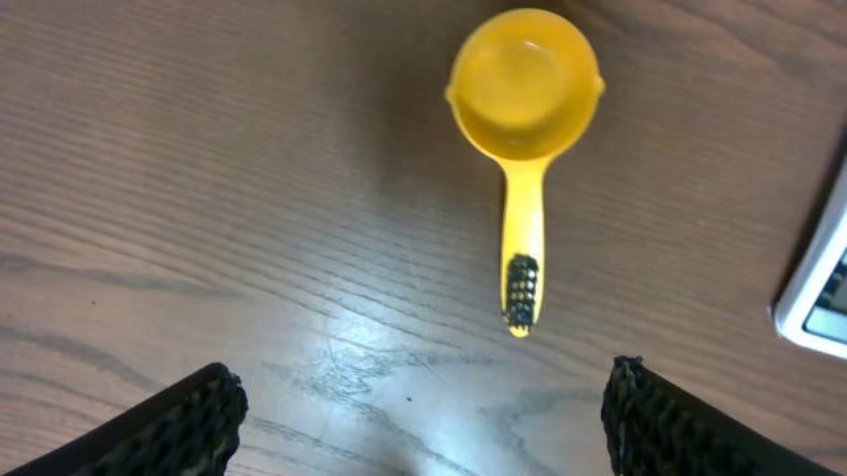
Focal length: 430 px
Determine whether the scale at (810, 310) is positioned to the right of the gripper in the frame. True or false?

True.

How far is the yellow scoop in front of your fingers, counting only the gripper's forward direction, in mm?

156 millimetres.

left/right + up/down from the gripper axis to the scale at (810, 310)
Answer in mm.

194 millimetres right / 54 millimetres down.

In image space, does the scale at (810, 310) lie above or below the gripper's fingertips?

Above.

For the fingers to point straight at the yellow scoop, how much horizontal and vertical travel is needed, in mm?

50 millimetres right / 44 millimetres up.

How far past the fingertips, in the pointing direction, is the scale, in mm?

106 millimetres.

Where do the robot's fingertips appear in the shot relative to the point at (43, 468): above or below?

Above.

